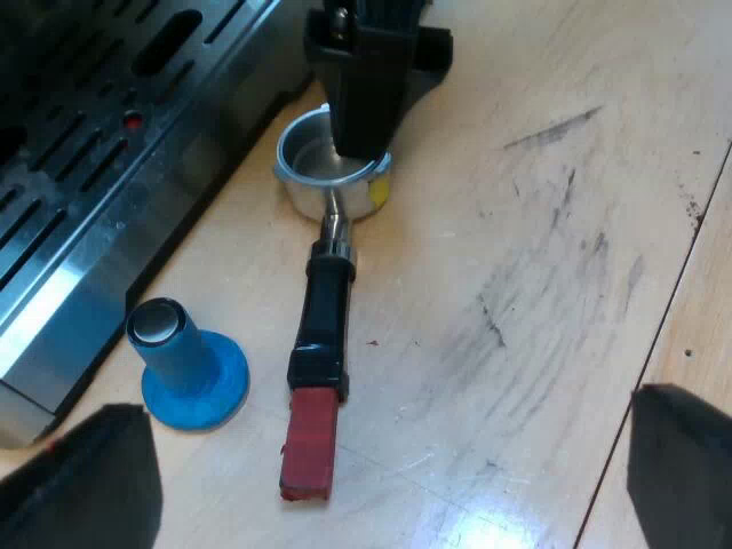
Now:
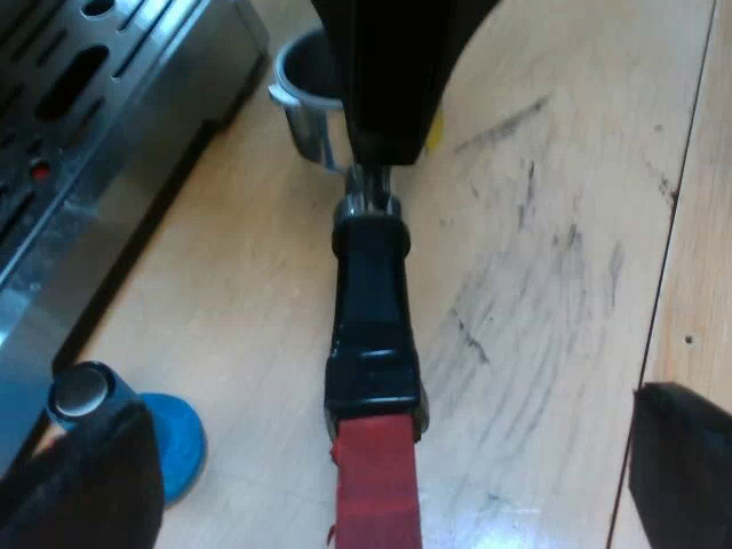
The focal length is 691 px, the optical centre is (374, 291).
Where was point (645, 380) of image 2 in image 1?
[643, 382]
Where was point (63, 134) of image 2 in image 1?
[155, 91]
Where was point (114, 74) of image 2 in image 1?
[205, 40]
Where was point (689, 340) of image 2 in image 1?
[688, 353]
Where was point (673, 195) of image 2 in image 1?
[698, 218]
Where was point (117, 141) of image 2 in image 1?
[202, 104]
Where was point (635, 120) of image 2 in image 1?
[676, 142]
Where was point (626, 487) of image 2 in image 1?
[610, 474]
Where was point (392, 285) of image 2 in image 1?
moved
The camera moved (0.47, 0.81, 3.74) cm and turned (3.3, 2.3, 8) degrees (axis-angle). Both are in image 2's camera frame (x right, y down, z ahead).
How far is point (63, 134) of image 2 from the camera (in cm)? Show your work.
Match in image 1: (155, 91)
Lens distortion: small
With the camera's turn undone = (155, 91) rotated by (-3.3, -2.3, -8) degrees = (104, 165)
Disparity in x = 104 - 63 = 41 px
Pixels from centre = 104 - 374 = -270 px
Depth = (focal length × move right - pixels from centre × move ahead) / disparity = (691 × 0.47 - (-270) × 3.74) / 41 = (324.77 - (-1009.8)) / 41 = 1334.57 / 41 = 32.6 cm
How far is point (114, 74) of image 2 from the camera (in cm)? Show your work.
Match in image 1: (205, 40)
Lens distortion: small
With the camera's turn undone = (205, 40) rotated by (-3.3, -2.3, -8) degrees = (148, 109)
Disparity in y = 109 - 74 = 35 px
Pixels from centre = 109 - 291 = -182 px
Depth = (focal length × move down - pixels from centre × move ahead) / disparity = (691 × 0.81 - (-182) × 3.74) / 35 = (559.71 - (-680.68)) / 35 = 1240.39 / 35 = 35.4 cm
